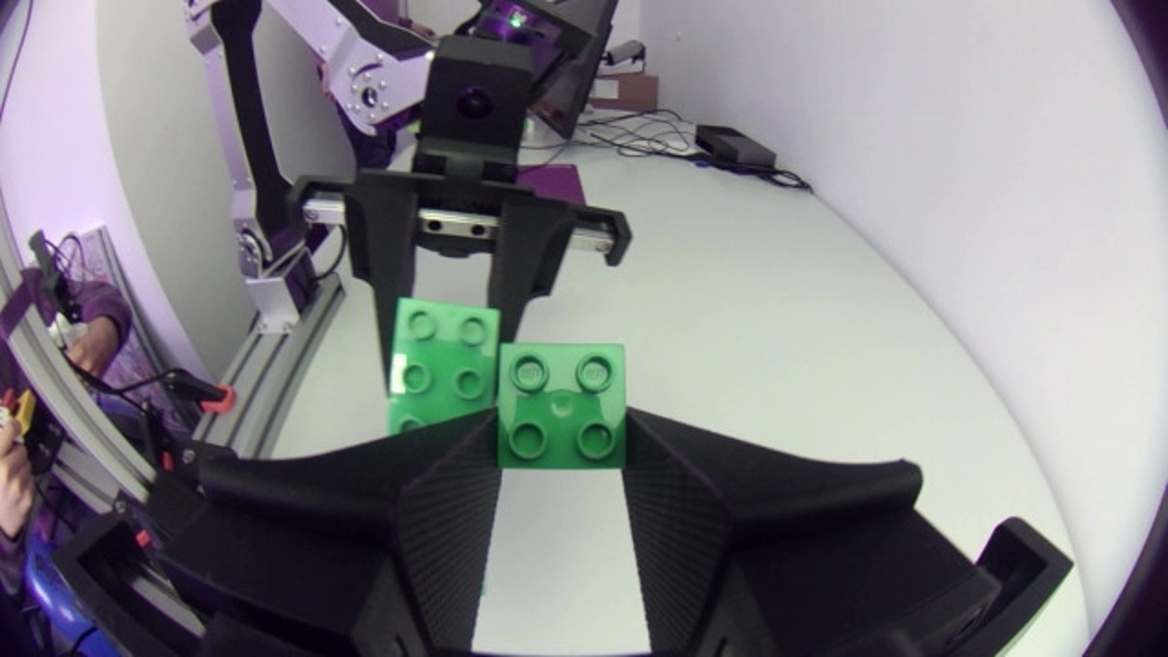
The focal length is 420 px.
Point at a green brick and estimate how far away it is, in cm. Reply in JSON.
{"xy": [561, 380], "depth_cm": 10.5}
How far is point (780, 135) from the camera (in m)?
0.93
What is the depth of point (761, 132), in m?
1.03
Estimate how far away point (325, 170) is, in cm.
183.0
